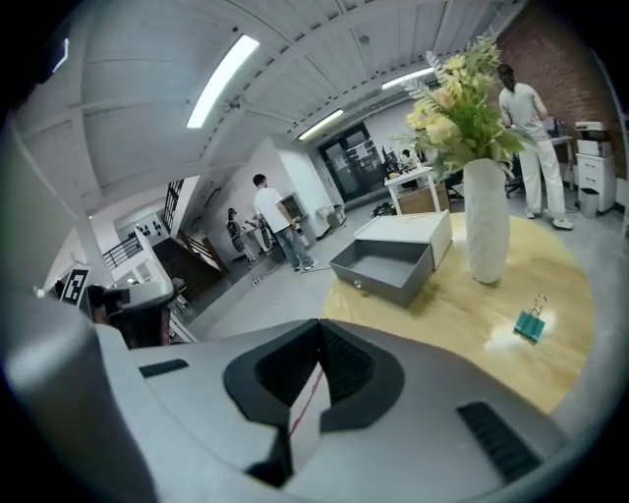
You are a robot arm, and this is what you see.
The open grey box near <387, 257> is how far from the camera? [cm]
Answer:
38.6 centimetres
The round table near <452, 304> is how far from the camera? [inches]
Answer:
7.2 inches
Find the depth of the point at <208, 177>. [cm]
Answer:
322.6 centimetres
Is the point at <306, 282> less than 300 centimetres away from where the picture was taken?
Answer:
Yes
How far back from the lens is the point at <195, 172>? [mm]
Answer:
2307 millimetres
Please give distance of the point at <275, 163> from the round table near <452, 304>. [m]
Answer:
3.752 metres
